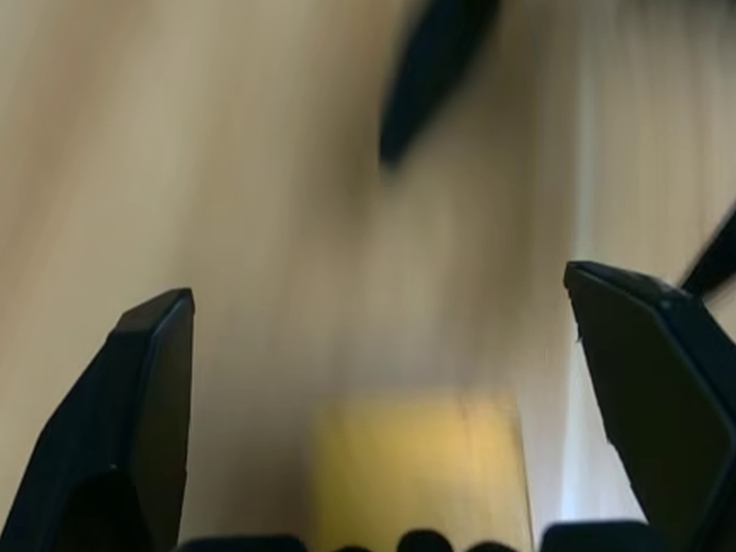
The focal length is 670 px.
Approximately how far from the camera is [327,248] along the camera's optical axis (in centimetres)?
29.1

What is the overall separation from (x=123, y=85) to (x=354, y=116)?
0.382 feet

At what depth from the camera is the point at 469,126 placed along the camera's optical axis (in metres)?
0.312

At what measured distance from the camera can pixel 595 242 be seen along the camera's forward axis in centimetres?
29.0

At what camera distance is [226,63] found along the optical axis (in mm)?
327

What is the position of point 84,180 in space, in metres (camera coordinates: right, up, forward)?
(-0.133, 0.045, 0.303)

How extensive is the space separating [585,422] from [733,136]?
0.481ft

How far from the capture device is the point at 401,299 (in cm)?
28.2

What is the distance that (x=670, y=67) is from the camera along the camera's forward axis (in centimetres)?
32.3

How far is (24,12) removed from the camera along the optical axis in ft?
1.107

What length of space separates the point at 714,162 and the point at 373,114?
0.490ft

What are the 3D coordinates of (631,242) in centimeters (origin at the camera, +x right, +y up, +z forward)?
(10.8, 1.4, 29.0)

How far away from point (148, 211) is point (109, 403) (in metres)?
0.227

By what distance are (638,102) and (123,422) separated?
0.295 meters

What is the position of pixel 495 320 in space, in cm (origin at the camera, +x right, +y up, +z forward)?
(5.1, -1.8, 27.8)

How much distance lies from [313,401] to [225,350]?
0.139 ft

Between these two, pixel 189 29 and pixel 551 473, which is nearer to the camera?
pixel 551 473

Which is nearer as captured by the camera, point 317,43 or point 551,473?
point 551,473

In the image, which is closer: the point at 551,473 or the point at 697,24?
the point at 551,473

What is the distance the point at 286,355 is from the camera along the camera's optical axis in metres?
0.273

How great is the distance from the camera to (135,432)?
8.2 centimetres
